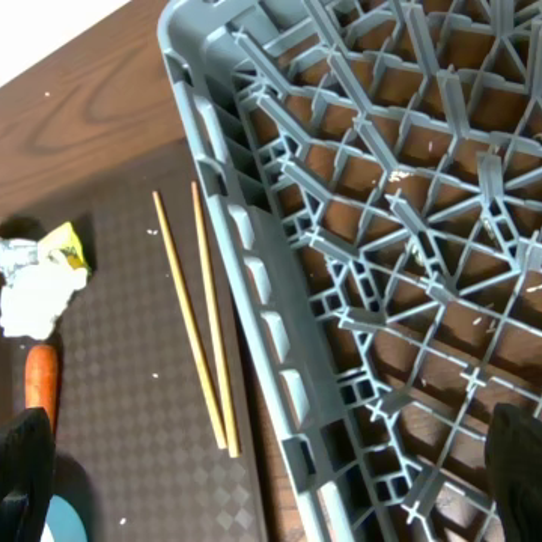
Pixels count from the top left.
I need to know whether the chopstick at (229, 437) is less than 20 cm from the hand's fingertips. Nope
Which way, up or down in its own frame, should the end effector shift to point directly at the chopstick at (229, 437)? Down
